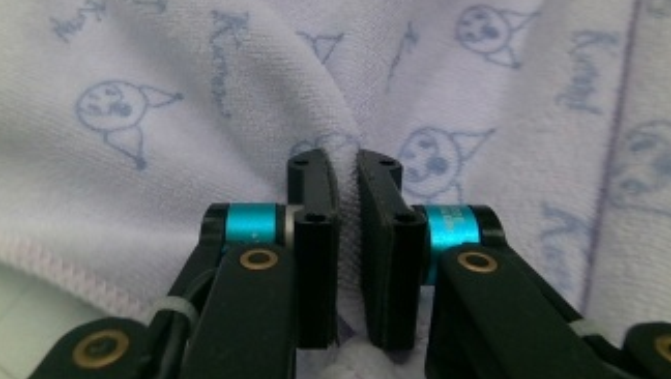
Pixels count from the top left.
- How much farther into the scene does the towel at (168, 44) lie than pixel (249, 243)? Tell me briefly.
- 3.5 cm farther.
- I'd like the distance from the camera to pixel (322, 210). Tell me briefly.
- About 8.2 cm.
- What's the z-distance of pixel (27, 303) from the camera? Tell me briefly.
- 9.4 cm or so.
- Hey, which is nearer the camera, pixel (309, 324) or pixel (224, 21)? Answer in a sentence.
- It's pixel (309, 324).
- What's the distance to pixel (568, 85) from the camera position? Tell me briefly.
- Depth: 12.8 cm.
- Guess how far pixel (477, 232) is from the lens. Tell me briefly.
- Approximately 8.4 cm.
